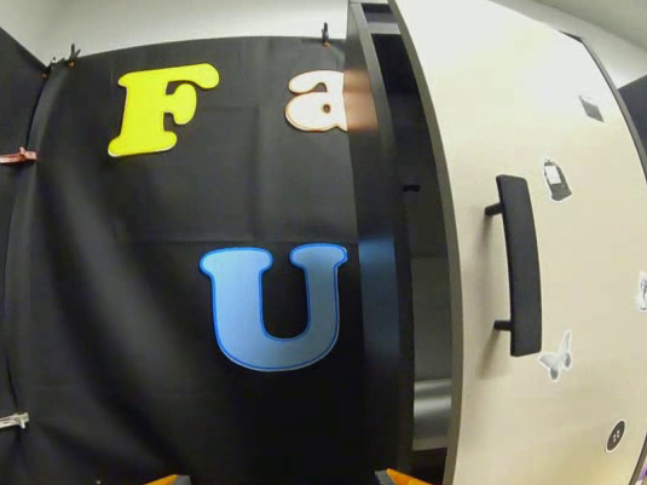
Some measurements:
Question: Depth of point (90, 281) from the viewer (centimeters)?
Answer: 75.9 cm

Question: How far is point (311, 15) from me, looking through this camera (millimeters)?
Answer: 1054 mm

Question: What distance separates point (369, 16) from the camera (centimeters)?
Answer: 46.7 cm

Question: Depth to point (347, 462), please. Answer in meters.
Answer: 0.758 m

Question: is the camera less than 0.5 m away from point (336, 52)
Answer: no

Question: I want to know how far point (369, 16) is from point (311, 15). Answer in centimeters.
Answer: 75.8 cm

